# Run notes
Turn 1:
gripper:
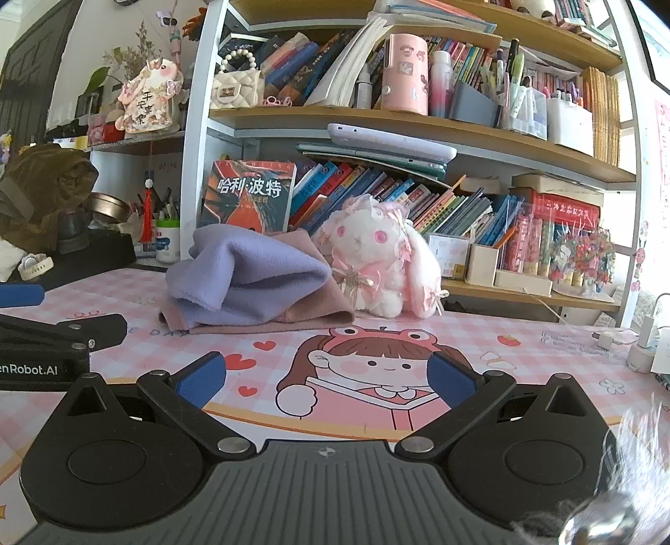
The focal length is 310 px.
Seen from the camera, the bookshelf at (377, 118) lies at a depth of 46.9 cm.
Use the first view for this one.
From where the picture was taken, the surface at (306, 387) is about 26.2 cm away.
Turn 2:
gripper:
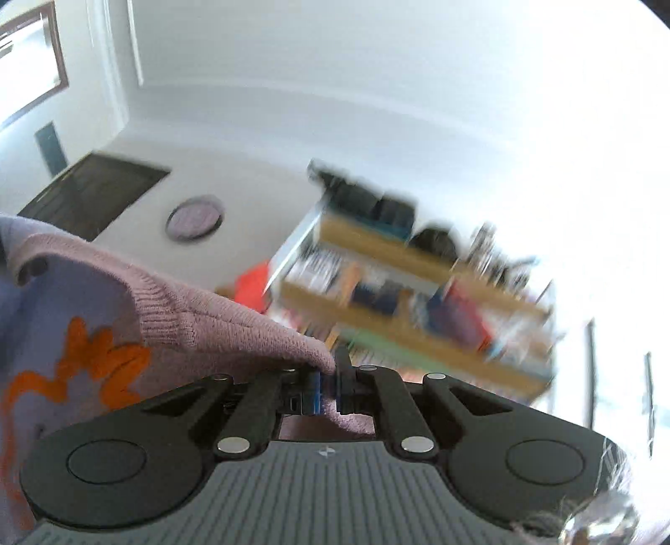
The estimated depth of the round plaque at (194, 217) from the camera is 154.2 cm.
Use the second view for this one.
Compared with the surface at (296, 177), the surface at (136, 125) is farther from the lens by 29.1 cm.
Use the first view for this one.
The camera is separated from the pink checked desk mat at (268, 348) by 32.9 cm.
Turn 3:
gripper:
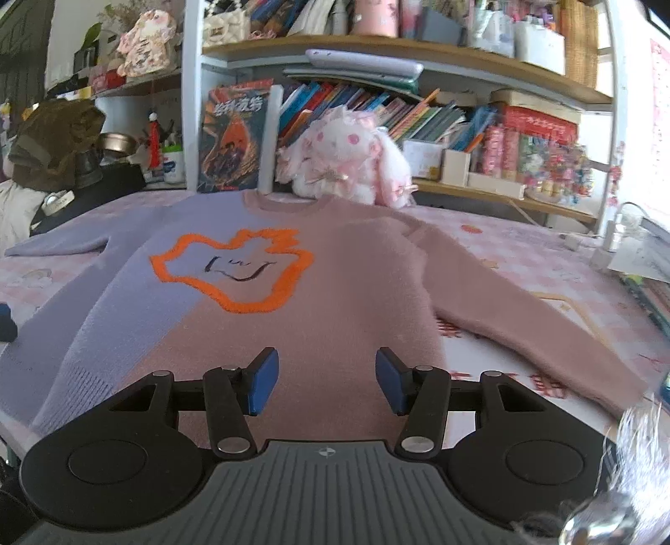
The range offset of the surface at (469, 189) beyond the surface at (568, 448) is 51.3 cm.
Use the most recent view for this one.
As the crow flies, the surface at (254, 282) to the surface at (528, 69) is 62.3 cm.
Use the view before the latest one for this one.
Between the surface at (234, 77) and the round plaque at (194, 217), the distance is 91.5 cm.
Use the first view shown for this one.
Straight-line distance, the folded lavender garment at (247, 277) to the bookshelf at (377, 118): 34.8 cm.
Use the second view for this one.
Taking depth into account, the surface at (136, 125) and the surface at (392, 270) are 252.2 cm apart.
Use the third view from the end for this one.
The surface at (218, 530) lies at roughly 3.4 cm from the camera.
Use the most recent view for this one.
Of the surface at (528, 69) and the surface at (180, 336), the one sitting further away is the surface at (528, 69).
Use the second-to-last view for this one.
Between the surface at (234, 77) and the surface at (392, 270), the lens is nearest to the surface at (392, 270).
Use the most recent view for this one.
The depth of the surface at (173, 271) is 22.2 cm.
